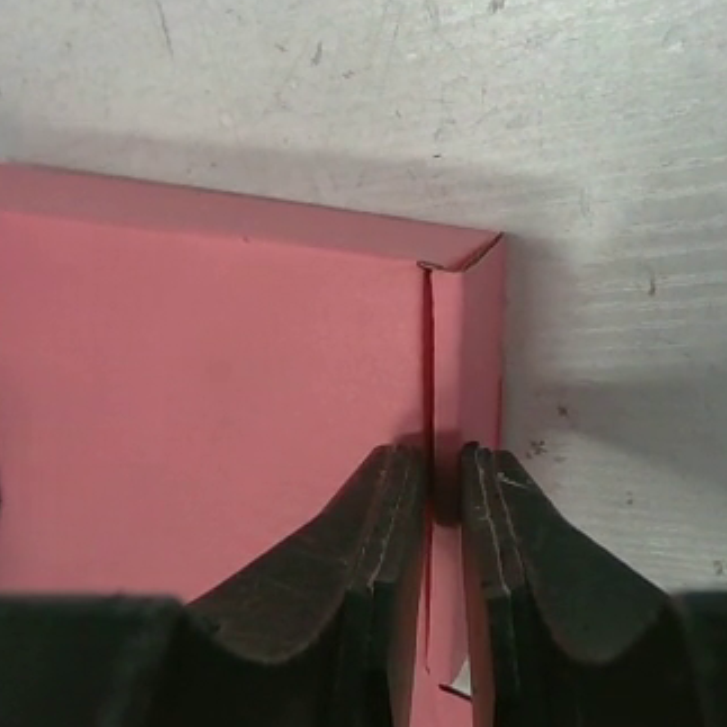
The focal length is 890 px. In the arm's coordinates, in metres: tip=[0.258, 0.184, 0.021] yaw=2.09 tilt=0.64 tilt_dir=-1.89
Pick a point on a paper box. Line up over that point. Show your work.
Paper box: at (174, 363)
Where the gripper would land: (430, 428)
Error right in the picture ≈ -0.049 m
Error up in the picture ≈ 0.004 m
Picture right, in the arm's axes = (cos(yaw), sin(yaw)) = (cos(2.09), sin(2.09)) = (-0.496, 0.868)
Picture up, in the arm's axes = (-sin(yaw), cos(yaw)) = (-0.868, -0.496)
Move = error right × picture right + error up × picture up = -0.049 × (-0.496, 0.868) + 0.004 × (-0.868, -0.496) = (0.021, -0.045) m
Goal = tip + move = (0.258, 0.184) + (0.021, -0.045) = (0.279, 0.139) m
Length of the move = √(0.021² + (-0.045)²) = 0.050 m
Lined up before moving (within 0.02 m)? 0.050 ≥ 0.02, so no
